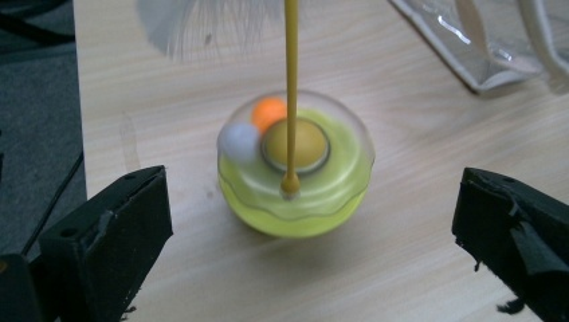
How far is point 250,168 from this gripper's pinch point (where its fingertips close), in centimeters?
4.5

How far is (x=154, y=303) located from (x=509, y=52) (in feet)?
1.242

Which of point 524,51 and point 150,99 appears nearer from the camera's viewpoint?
point 150,99

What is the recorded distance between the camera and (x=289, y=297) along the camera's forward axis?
0.575ft

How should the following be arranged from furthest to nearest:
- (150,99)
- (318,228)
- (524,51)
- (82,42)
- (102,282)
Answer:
(524,51) > (82,42) > (150,99) > (318,228) > (102,282)

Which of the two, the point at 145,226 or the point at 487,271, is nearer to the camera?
the point at 145,226

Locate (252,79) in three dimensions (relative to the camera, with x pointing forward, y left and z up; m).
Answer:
(0.252, 0.027, 0.071)

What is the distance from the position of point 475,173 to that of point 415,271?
13.2 centimetres

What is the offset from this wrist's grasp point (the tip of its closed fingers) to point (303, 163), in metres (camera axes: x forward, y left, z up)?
(0.036, 0.000, 0.007)

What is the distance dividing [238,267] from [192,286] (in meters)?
0.029

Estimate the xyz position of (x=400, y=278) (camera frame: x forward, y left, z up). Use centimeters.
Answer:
(18.5, -7.4, -7.5)

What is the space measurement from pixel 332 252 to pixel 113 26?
0.913 feet

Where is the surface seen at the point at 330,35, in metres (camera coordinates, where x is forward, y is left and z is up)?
(0.287, -0.046, 0.124)

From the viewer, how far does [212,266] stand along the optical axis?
0.180 m

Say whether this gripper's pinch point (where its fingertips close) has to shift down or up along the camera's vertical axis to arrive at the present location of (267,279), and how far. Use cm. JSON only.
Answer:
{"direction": "down", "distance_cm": 6.5}

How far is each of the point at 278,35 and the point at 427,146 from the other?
0.170 metres

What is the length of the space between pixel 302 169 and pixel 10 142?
3.680 ft

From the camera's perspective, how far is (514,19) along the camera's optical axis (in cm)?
32.2

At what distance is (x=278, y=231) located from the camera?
142mm

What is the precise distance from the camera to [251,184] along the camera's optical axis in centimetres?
14.5

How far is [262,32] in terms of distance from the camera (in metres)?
0.282

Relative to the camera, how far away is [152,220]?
3.13 inches

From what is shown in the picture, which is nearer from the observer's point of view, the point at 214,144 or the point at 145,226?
the point at 145,226

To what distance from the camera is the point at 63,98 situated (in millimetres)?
969

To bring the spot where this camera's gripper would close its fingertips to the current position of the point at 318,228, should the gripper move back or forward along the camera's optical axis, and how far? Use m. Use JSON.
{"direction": "forward", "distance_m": 0.029}

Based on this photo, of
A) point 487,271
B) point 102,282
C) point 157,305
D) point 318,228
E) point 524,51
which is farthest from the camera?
point 524,51

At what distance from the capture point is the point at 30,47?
41.73 inches
